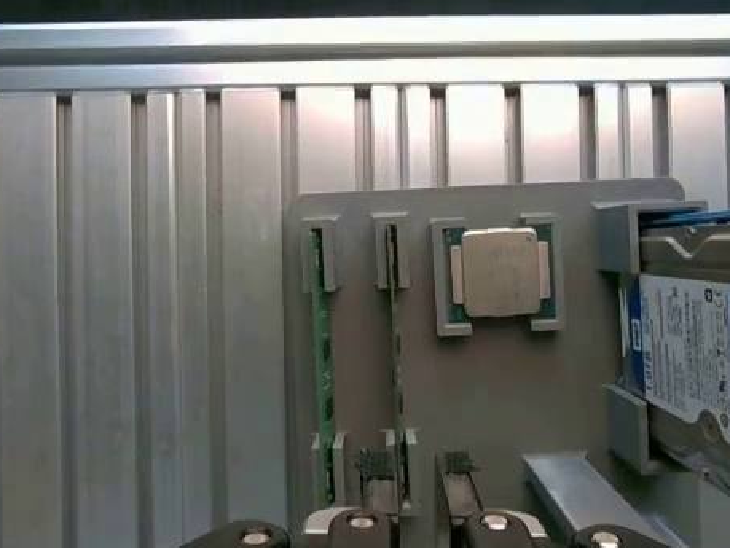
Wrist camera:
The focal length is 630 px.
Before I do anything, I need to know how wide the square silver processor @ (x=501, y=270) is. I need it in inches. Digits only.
1.5
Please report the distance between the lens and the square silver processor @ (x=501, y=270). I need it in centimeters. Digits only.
31.2
